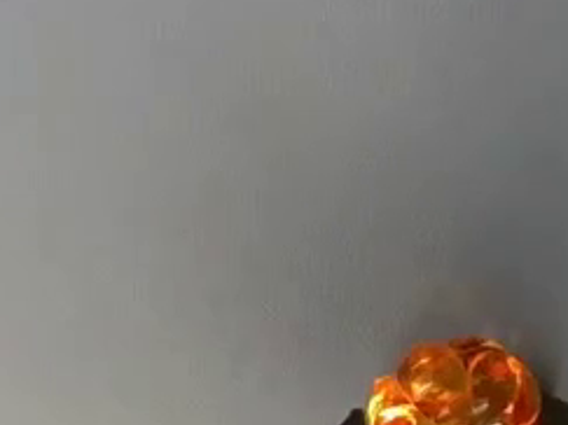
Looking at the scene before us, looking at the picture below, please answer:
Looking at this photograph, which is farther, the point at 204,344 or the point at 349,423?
the point at 204,344

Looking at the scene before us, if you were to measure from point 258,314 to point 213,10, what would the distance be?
0.04 m

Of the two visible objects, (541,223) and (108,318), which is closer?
(541,223)

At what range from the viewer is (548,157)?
0.10 m

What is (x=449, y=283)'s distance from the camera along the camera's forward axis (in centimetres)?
10.3

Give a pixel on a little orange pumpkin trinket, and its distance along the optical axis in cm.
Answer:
(452, 416), 9.8 cm

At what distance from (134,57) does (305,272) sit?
37mm

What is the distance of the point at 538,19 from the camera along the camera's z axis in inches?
3.60

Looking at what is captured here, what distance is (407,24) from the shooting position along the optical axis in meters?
0.10

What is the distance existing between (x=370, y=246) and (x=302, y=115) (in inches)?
0.79

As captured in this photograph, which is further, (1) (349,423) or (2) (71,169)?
(2) (71,169)

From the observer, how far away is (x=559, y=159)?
95mm

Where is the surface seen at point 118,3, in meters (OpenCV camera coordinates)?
(-0.022, -0.027, 0.106)

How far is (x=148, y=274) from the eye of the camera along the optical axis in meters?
0.12

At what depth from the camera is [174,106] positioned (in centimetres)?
10.8

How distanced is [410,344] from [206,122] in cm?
4.2

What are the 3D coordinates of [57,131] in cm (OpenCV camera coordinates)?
(-3.2, -1.1, 11.4)

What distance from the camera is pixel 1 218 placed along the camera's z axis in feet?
0.40
